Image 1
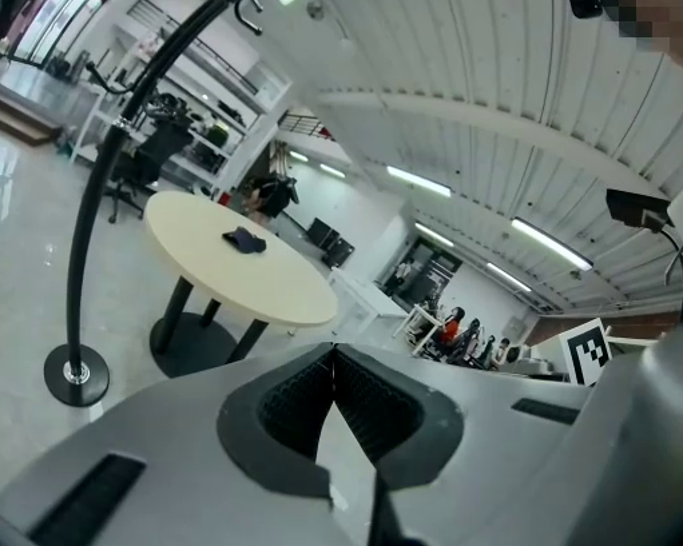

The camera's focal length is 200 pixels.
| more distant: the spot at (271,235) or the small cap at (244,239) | The spot at (271,235). |
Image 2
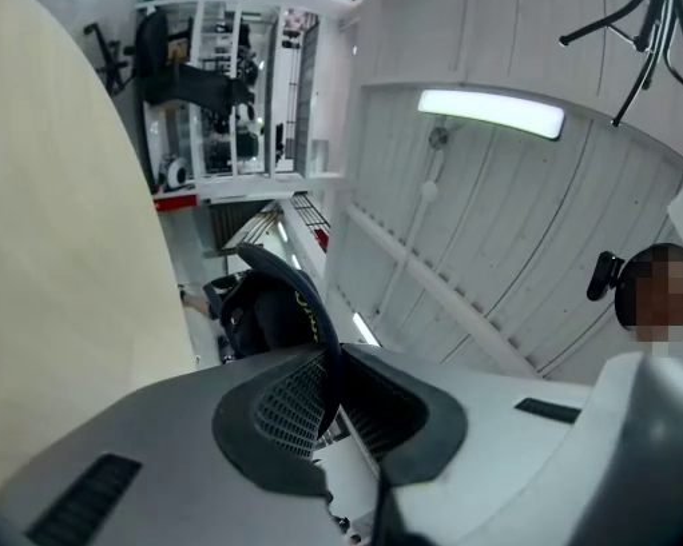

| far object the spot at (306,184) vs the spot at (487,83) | The spot at (306,184). |
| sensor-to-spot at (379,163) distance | 2.56 metres. |
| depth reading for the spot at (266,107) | 1.76 metres. |
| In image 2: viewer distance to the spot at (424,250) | 2.28 metres. |
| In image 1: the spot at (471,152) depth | 2.11 metres. |
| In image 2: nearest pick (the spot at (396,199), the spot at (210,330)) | The spot at (396,199). |
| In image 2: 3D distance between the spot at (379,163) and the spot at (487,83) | 1.74 metres. |
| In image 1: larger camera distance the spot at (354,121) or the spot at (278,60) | The spot at (354,121). |
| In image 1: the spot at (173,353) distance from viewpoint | 0.88 metres. |
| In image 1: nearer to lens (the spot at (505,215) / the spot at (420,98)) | The spot at (420,98). |
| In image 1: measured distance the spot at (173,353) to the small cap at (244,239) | 0.78 metres. |
